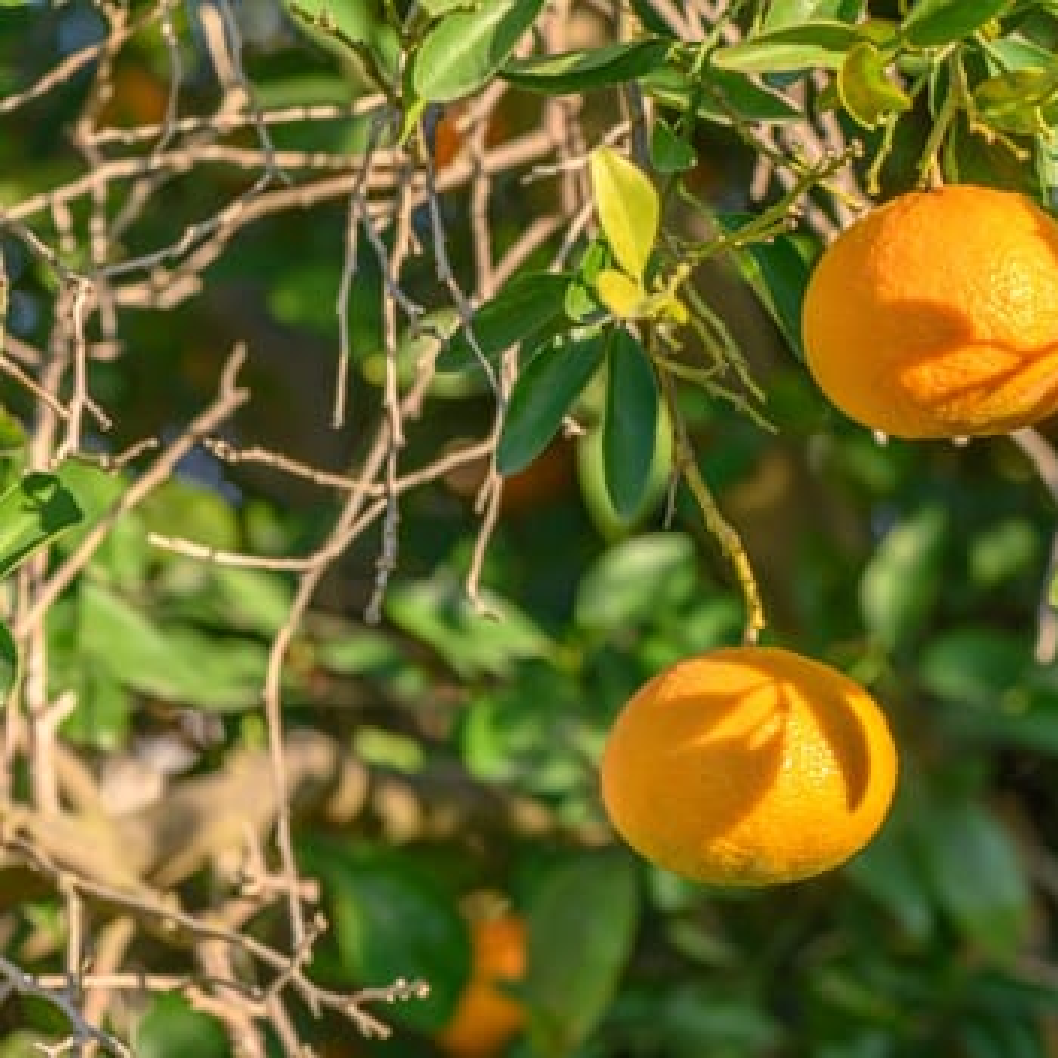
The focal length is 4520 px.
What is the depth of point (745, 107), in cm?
106.2
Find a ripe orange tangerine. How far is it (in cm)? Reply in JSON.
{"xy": [953, 315], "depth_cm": 98.8}
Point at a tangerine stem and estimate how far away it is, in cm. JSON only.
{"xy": [714, 518], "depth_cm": 109.1}
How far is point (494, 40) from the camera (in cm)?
101.1
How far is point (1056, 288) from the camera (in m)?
0.99
